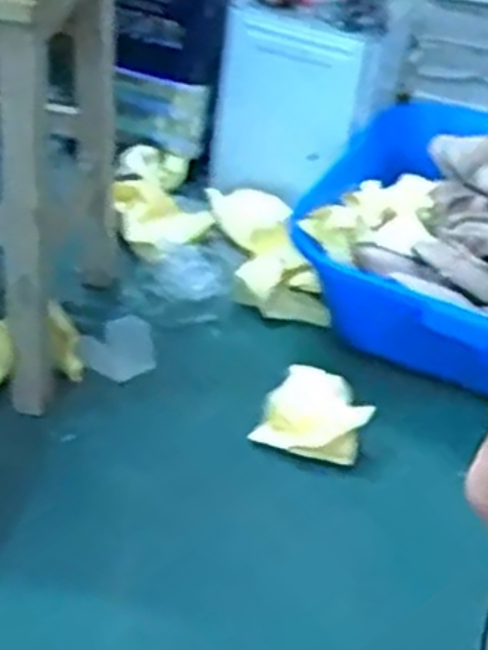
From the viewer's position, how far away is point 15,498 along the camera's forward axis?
1119 millimetres

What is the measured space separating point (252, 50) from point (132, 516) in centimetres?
73.1

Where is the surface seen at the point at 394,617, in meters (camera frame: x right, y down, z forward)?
(0.145, 0.280, 0.979)

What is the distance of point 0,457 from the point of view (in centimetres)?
115.6

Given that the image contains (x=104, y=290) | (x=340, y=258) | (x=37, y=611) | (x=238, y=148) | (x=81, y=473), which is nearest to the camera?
(x=37, y=611)

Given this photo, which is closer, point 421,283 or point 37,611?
point 37,611

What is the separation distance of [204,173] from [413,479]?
2.336 feet

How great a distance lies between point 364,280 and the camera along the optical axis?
1243 mm

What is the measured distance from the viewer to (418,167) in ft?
5.29

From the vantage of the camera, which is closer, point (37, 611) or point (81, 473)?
point (37, 611)

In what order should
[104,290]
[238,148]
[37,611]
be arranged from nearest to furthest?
[37,611] → [104,290] → [238,148]

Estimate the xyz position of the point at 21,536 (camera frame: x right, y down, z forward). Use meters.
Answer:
(-0.234, 0.222, 1.073)

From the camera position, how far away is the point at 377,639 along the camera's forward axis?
37.76 inches

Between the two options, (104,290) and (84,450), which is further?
(104,290)

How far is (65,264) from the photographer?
135.5 centimetres

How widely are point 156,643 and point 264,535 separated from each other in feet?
0.56

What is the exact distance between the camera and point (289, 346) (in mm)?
1345

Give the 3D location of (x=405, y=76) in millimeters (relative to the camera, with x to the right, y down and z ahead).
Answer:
(270, -416, 1678)

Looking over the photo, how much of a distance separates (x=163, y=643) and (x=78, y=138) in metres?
0.63

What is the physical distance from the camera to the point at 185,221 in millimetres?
1614

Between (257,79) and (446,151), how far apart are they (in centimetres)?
30.3

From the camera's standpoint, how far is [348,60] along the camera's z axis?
4.966ft

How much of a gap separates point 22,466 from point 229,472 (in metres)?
0.23
